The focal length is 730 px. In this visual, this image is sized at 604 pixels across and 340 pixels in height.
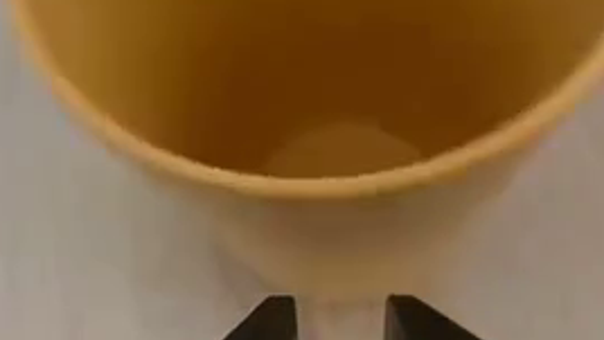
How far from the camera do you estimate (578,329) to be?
193 millimetres

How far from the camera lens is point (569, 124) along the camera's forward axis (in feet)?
0.707

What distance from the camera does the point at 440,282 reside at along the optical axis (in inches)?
7.88

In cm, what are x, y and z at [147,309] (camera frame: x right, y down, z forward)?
(-4.4, 3.9, 20.3)

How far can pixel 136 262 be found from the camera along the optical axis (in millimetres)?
208

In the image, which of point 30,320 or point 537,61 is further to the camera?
point 30,320

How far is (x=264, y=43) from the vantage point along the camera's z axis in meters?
0.164

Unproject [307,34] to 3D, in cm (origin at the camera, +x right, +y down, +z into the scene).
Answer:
(0.1, -3.1, 16.8)

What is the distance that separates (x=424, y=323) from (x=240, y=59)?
0.085m

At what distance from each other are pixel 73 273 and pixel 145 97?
0.097 m

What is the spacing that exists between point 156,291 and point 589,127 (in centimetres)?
13.4

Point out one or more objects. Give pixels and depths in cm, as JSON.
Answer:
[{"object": "cup", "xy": [332, 39], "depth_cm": 17.1}]

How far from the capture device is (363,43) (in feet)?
0.568

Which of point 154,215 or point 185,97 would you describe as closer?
point 185,97

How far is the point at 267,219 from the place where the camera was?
91 mm

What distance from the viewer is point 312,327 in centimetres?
19.8

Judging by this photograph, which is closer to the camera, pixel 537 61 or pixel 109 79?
pixel 109 79

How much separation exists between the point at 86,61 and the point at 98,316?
11.4 centimetres
